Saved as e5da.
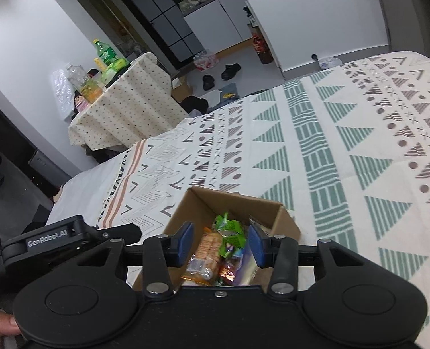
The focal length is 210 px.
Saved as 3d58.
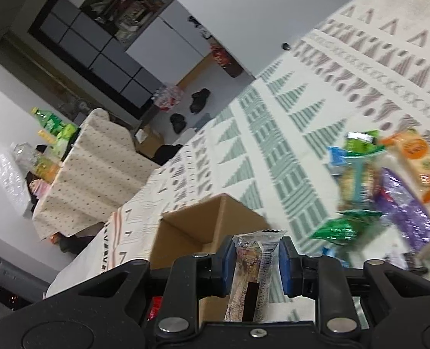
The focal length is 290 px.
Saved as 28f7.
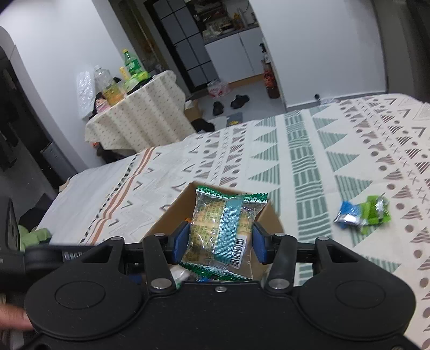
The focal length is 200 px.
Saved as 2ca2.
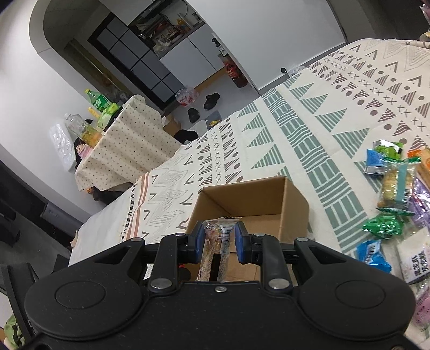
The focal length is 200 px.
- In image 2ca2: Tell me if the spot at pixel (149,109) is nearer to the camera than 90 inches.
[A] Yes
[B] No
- A
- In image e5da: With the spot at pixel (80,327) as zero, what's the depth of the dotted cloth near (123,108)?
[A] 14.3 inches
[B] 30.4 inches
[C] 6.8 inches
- B
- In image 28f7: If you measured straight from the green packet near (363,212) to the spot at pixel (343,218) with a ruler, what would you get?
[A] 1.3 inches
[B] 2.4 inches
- A
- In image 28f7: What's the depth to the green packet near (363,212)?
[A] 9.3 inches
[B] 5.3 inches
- A
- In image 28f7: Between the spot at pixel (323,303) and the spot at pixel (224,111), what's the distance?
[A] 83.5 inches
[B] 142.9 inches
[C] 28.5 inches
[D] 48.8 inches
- A
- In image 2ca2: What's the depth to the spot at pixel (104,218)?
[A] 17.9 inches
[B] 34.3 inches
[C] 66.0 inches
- B
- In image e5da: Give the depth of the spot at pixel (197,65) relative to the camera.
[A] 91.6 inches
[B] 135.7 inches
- A
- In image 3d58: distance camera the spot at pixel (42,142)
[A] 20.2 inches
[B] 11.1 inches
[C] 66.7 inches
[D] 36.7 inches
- C
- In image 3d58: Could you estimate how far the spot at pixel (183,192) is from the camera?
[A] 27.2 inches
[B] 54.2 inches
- A
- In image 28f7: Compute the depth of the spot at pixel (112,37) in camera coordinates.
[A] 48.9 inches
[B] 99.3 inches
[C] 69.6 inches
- A
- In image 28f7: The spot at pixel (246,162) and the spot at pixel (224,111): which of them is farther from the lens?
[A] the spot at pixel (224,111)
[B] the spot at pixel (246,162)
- A
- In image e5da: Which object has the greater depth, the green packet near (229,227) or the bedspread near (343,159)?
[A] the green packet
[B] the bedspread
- B
